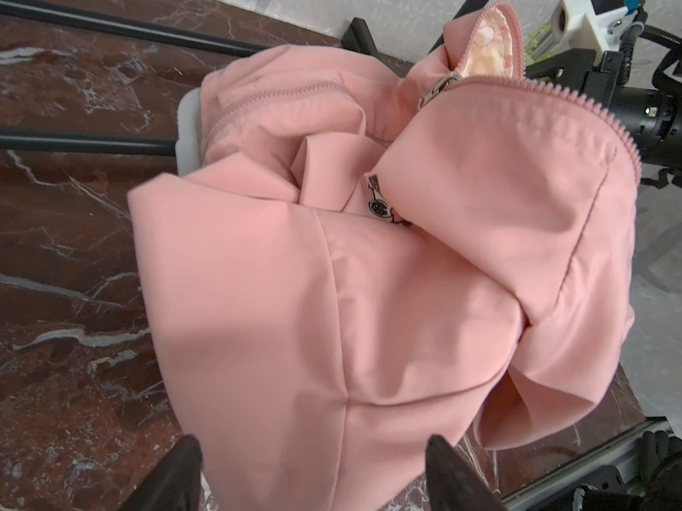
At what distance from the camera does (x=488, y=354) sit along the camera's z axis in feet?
0.501

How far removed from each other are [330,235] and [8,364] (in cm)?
26.8

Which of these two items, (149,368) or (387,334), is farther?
(149,368)

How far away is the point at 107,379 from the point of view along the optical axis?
0.260 m

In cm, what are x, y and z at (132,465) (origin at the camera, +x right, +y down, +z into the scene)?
(-16.6, 15.6, 24.6)

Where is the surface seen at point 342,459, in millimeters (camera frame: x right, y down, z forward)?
(0, 83, 141)

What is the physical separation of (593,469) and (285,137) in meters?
0.589

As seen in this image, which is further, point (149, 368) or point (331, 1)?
point (331, 1)

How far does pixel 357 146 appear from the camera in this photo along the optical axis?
0.239m

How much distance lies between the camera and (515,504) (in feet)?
1.316

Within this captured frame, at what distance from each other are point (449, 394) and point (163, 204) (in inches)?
5.99

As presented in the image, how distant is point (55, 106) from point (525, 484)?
0.677 m

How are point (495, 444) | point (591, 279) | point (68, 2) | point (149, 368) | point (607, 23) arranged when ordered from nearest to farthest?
point (591, 279) → point (495, 444) → point (149, 368) → point (607, 23) → point (68, 2)

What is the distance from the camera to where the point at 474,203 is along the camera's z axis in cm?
17.6

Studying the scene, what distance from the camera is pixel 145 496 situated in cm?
6.6

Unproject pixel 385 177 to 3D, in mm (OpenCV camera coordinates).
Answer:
(25, -43, 202)

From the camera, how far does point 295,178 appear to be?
233 mm

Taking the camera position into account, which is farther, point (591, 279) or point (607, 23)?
point (607, 23)

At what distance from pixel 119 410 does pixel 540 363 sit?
0.301m

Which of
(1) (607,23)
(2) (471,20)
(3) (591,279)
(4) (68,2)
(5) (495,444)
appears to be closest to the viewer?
(3) (591,279)

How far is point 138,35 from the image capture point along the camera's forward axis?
0.381m

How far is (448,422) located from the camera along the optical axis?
0.148m

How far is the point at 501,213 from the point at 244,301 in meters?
0.132
